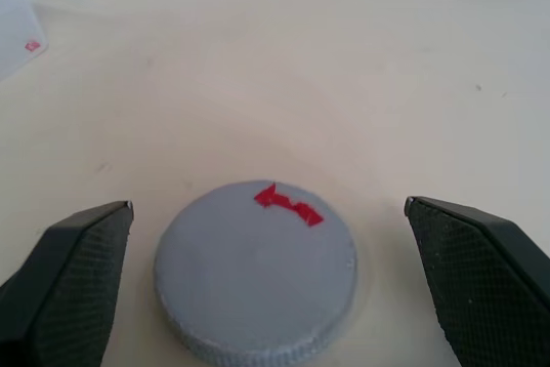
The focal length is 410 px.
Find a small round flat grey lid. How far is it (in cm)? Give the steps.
Location: (256, 271)
Edges: (155, 275), (355, 275)
Apparent size = 355 − 155 = 200 px
Physical size ≈ 4.5 cm
Depth = focal length × physical size / apparent size = 410 × 4.5 / 200 = 9.2 cm
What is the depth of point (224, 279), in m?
0.088
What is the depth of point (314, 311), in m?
0.083
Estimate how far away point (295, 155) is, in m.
0.139
